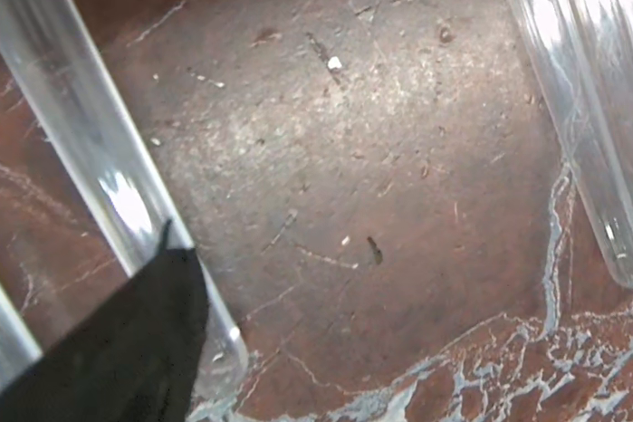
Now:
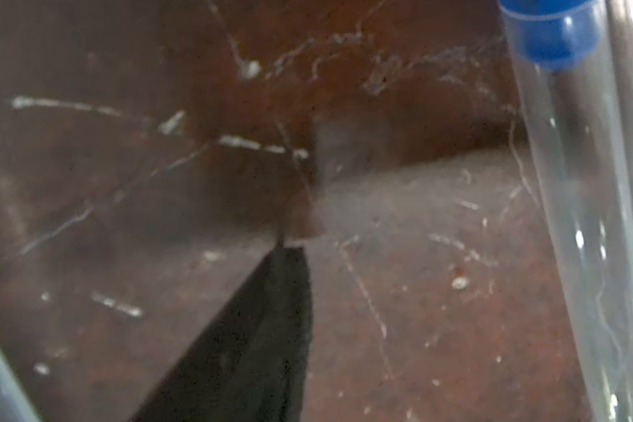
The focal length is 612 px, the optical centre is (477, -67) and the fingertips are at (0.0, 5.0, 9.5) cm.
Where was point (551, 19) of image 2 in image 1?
out of view
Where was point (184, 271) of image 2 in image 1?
[252, 45]
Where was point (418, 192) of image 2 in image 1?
out of view
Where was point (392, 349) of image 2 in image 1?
[407, 102]
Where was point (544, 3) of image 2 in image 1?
out of view
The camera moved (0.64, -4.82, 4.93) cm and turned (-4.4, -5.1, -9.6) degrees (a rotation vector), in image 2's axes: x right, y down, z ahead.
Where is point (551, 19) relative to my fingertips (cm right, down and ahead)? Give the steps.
Match in image 1: out of view, so can't triangulate
Depth by eye ≈ 8.4 cm
Right of the camera = (x - centre x) × depth / focal length = (551 - 477) × 8.4 / 612 = 1.0 cm
Down from the camera = (y - centre y) × depth / focal length = (19 - (-67)) × 8.4 / 612 = 1.2 cm
From the fingertips = (right, down, depth) - fingertips = (1.0, 1.2, 8.4) - (0.0, 5.0, 9.5) = (1.0, -3.8, -1.1) cm
Would closing now pinch that exact spot? no
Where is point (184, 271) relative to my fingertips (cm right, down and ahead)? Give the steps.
Match in image 1: (252, 45)
Lens distortion: small
With the camera's turn undone = (252, 45) rotated by (4.4, 5.1, 9.6) degrees = (303, -38)
Shift in y = -38 - 271 = -309 px
Pixels from centre = -38 - (-67) = 29 px
Depth = (focal length × move down - pixels from centre × move ahead) / shift = (612 × (-4.82) - 29 × 4.93) / (-309) = (-2949.84 - 142.97) / (-309) = -3092.81 / (-309) = 10.0 cm
Right of the camera ≈ -4.8 cm
Down from the camera ≈ 5.2 cm
From the fingertips = (right, down, depth) - fingertips = (-4.8, 5.2, 10.0) - (0.0, 5.0, 9.5) = (-4.8, 0.2, 0.5) cm
Would closing now pinch that exact spot? maybe
